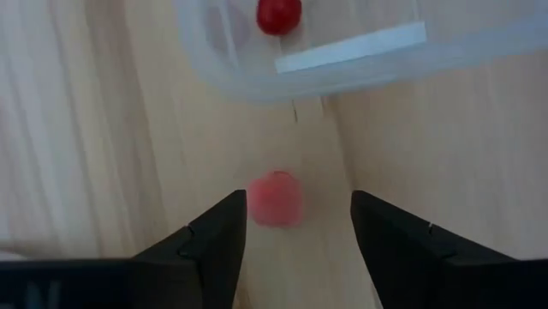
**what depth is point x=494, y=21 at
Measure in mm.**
142 mm

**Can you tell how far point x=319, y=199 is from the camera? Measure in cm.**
15.6 cm

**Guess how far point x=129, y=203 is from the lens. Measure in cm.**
17.2 cm

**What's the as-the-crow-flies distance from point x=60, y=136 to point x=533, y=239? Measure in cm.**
28.1 cm

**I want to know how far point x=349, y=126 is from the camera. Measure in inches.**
6.0 in

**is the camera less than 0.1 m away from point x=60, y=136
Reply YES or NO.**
NO

